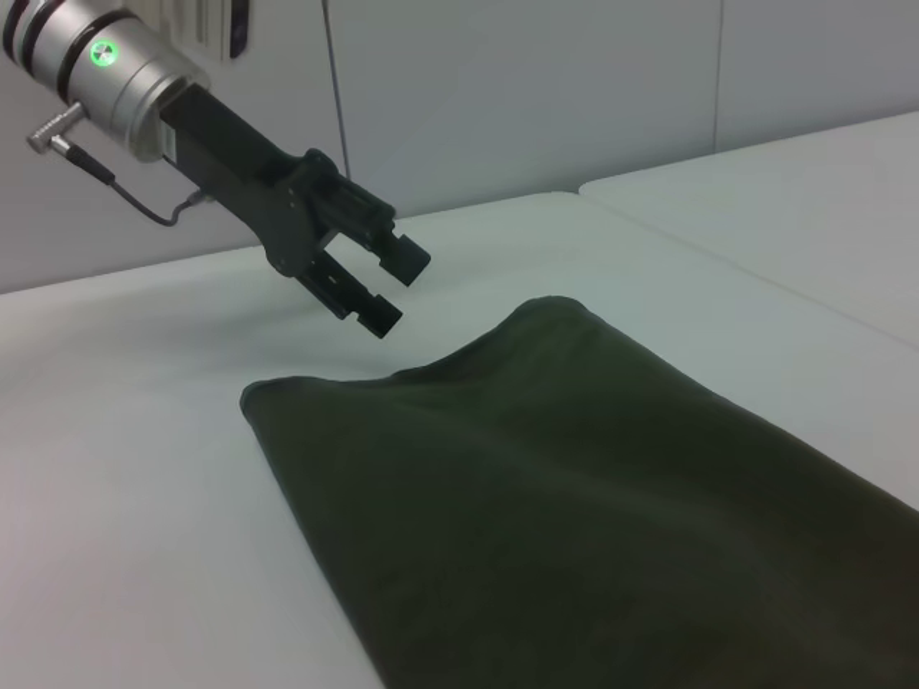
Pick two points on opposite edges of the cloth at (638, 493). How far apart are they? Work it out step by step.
Actual size: about 25.3 cm
Endpoints: (285, 493), (886, 493)
Apparent size = 886 - 285 = 601 px
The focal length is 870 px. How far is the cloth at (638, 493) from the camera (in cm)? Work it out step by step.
Distance = focal length * actual size / apparent size = 870 * 25.3 / 601 = 36.6 cm
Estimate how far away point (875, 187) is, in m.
0.738
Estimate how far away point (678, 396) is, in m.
0.439
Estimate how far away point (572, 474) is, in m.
0.386
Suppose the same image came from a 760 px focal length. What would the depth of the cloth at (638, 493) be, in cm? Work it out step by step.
Distance = focal length * actual size / apparent size = 760 * 25.3 / 601 = 32.0 cm
